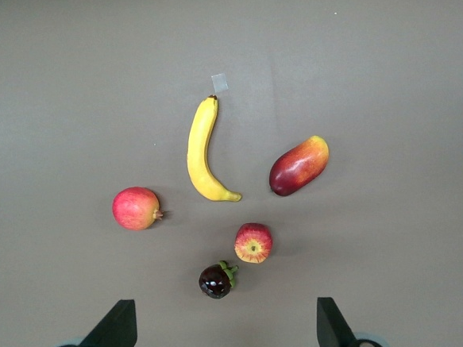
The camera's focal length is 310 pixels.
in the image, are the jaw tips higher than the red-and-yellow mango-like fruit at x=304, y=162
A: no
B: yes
A
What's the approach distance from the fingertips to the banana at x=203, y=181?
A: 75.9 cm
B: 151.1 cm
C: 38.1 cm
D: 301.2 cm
C
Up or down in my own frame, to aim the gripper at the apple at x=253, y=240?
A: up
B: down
B
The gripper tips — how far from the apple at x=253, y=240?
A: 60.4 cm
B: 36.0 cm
B
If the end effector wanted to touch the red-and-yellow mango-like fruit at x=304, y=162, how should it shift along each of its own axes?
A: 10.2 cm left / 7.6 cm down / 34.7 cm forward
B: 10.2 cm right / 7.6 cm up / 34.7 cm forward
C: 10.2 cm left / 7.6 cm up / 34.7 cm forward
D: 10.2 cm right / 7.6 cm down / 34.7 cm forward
B
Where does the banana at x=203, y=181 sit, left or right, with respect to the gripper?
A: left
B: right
A
